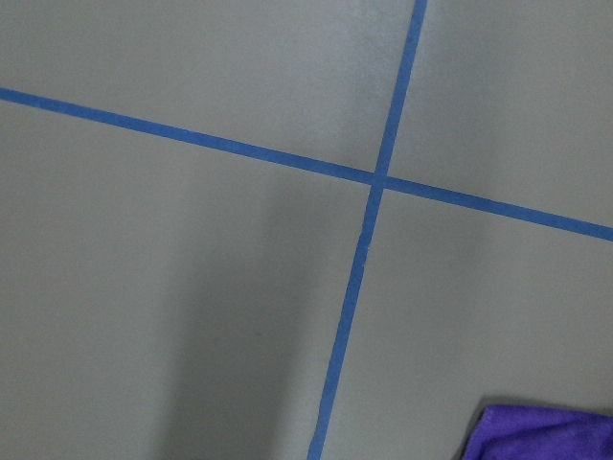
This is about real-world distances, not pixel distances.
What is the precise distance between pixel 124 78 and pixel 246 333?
23.3cm

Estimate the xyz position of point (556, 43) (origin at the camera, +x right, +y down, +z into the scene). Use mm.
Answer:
(199, -149, 354)

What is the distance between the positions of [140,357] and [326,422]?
0.152 metres

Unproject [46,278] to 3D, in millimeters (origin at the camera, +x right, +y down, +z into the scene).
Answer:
(-209, 40, 354)

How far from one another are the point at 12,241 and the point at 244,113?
215 millimetres

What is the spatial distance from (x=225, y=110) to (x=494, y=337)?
276 millimetres

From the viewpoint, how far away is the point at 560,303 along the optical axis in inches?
13.26

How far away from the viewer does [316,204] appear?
0.350 m

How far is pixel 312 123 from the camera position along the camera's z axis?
35.6 cm

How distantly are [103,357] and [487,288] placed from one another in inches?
11.89

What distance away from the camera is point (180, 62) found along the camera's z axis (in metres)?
0.366

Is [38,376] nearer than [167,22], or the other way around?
[38,376]

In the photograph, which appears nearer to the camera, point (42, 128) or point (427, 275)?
point (427, 275)

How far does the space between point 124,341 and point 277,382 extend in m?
0.124

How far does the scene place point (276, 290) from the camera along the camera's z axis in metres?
0.345

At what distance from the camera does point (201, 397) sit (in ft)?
1.116

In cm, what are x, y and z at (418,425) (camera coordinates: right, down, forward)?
(8.3, 14.8, 33.3)

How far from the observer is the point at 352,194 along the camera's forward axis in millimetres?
350

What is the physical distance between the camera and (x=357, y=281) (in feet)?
1.129

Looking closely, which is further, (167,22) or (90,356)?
(167,22)

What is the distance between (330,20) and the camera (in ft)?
1.190
